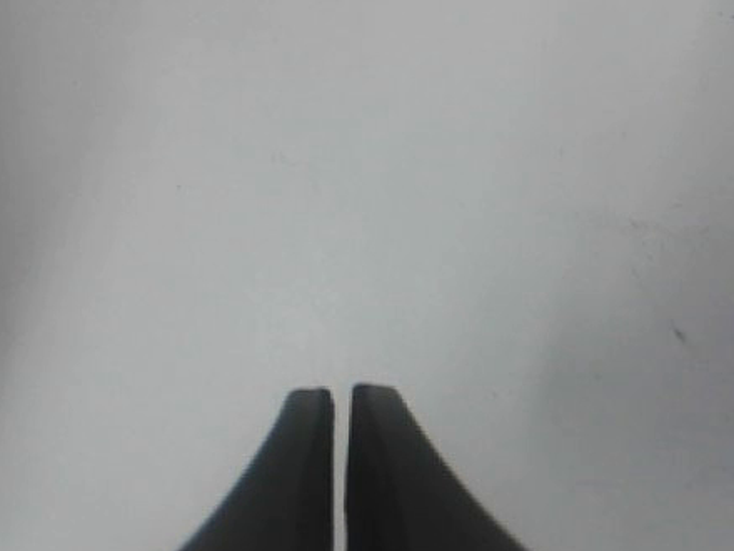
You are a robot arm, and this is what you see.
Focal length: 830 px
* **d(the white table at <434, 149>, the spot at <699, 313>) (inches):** 3.5
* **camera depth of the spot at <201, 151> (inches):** 10.8
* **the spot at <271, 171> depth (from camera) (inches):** 10.6
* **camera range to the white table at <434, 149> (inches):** 10.2
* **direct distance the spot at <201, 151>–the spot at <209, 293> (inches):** 1.9
